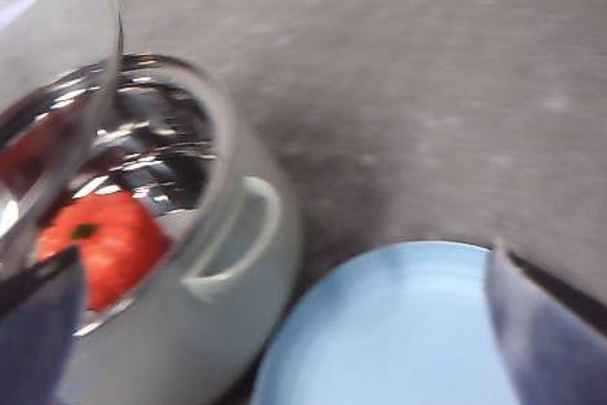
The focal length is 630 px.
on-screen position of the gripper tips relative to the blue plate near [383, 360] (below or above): Above
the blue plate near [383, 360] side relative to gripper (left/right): Right
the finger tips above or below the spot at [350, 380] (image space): Above
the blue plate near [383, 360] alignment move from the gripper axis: 6.0 cm right / 19.5 cm down
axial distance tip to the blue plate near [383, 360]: 19.9 cm
